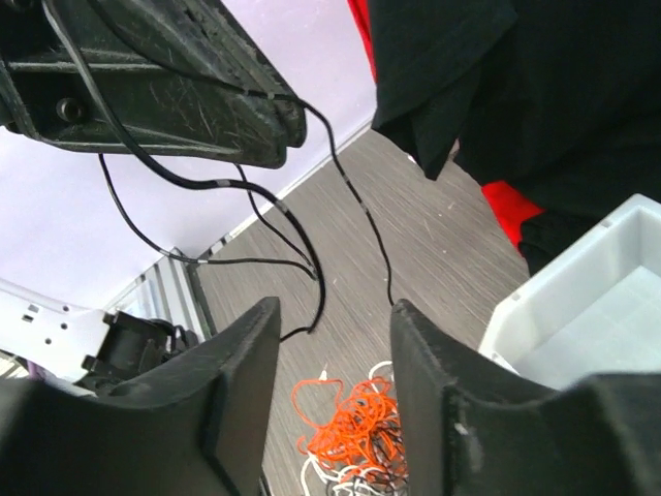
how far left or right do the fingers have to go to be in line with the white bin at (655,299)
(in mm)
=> About 260 millimeters to the right, I think.
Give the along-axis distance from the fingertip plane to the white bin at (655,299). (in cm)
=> The white bin at (655,299) is 12.1 centimeters ahead.
